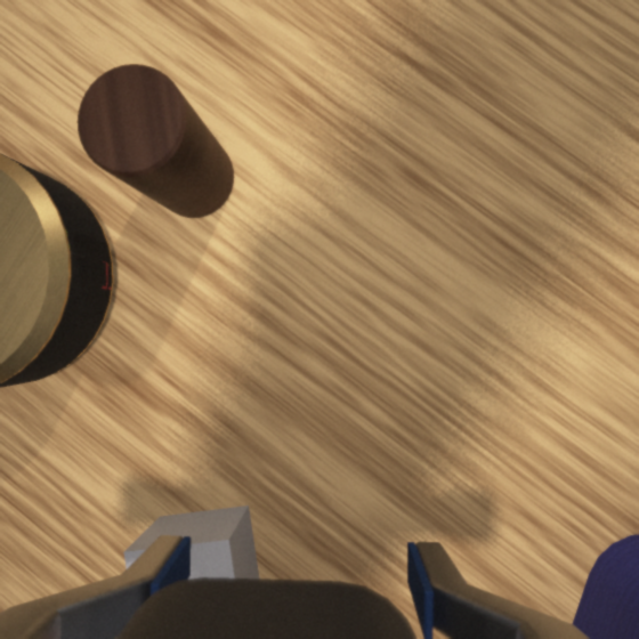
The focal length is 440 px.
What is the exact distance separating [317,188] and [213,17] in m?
0.080

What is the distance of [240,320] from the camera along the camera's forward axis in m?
0.172

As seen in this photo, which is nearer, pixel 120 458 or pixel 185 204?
pixel 185 204

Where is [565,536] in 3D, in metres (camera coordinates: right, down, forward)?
(0.090, 0.080, 0.162)

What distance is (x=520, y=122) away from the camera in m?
0.165

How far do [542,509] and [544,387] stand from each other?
45 mm

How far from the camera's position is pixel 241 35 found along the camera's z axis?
17.3 cm

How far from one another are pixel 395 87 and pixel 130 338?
0.465 feet

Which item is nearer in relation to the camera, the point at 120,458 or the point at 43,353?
the point at 43,353

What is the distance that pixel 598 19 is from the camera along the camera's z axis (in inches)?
6.41

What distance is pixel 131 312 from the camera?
6.93 inches

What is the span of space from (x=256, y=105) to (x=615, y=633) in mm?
221

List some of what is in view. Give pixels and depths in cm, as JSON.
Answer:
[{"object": "cylinder", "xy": [154, 140], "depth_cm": 12.3}]

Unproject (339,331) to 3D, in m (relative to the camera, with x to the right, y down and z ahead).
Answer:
(0.008, 0.005, 0.169)

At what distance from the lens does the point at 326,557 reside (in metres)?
0.169

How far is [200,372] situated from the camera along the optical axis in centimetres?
17.4

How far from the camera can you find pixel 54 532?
7.00 inches
